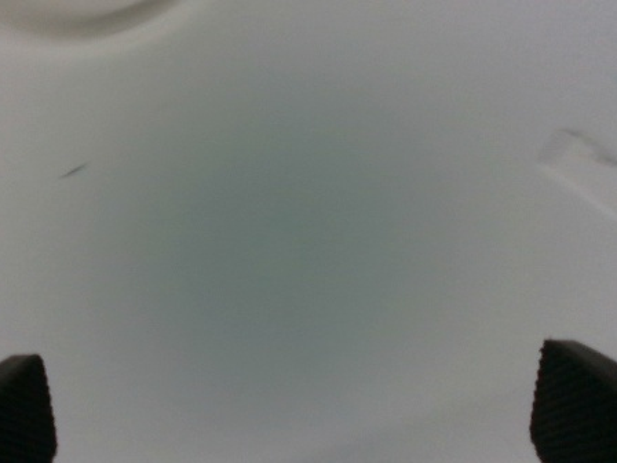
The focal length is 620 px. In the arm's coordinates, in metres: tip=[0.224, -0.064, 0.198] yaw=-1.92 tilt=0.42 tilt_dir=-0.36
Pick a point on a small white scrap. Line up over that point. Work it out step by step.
Small white scrap: at (591, 174)
Spot straight below the gripper: (279, 342)
Error right in the picture ≈ 0.157 m
Error up in the picture ≈ 0.086 m
Picture right, in the arm's axes = (cos(yaw), sin(yaw)) = (cos(-1.92), sin(-1.92)) = (-0.342, -0.940)
Picture up, in the arm's axes = (-sin(yaw), cos(yaw)) = (0.940, -0.342)
Move = error right · picture right + error up · picture up = 0.157 · (-0.342, -0.940) + 0.086 · (0.940, -0.342) = (0.027, -0.177) m
Target = tip + move = (0.224, -0.064) + (0.027, -0.177) = (0.251, -0.241) m
Distance to move = √(0.027² + (-0.177)²) = 0.179 m
Lined up before moving (within 0.02 m)? 0.179 ≥ 0.02, so no
